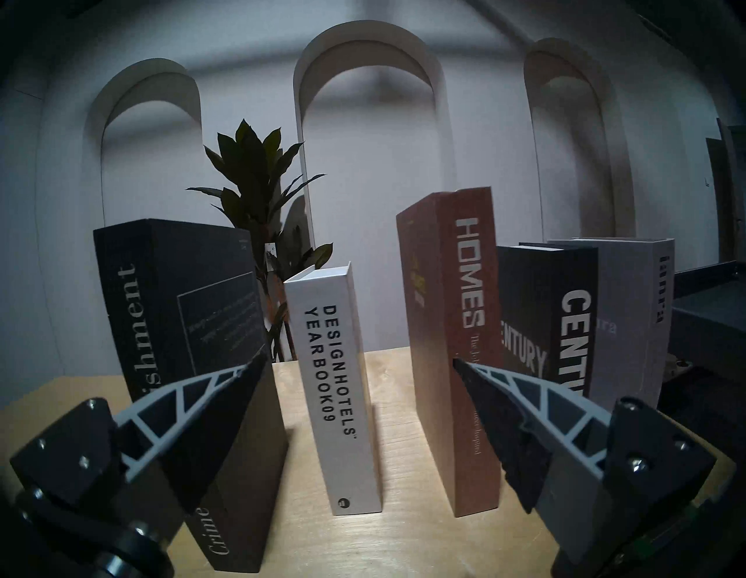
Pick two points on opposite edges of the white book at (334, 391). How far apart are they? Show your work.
Actual size ≈ 5.0 cm
Edges: (304, 396), (368, 387)
Size in the image = √((368 - 304)² + (396 - 387)²) = 65 px
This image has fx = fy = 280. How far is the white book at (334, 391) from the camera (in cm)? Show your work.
Depth = focal length × actual size / size in the image = 280 × 5.0 / 65 = 21.5 cm
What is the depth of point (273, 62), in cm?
128.9
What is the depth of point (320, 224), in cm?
161.7
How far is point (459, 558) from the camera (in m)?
0.18
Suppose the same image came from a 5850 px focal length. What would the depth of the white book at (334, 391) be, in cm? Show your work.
Depth = focal length × actual size / size in the image = 5850 × 5.0 / 65 = 450.0 cm
